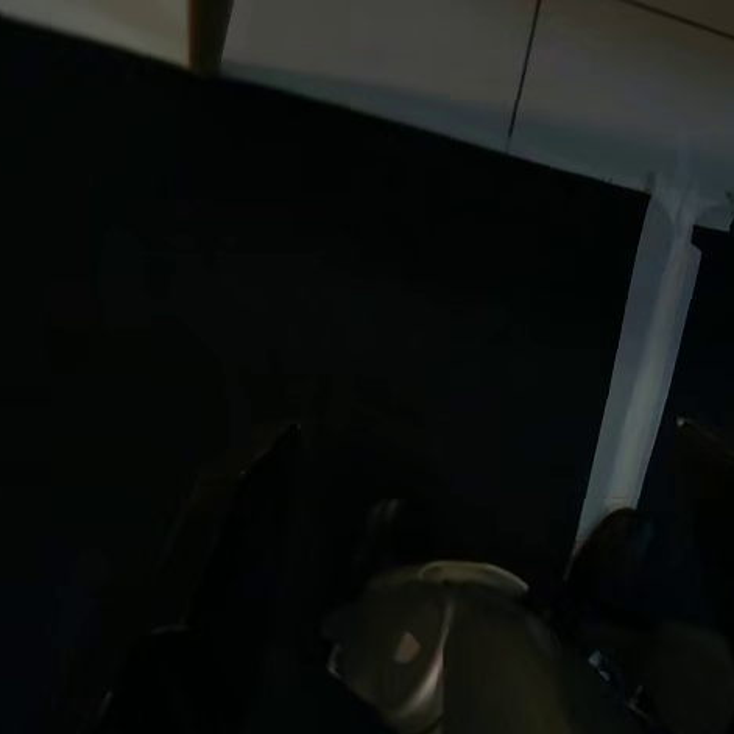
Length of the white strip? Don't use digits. Thirty-eight centimetres
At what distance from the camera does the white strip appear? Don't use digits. Sixty-nine centimetres
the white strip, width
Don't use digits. Seven centimetres
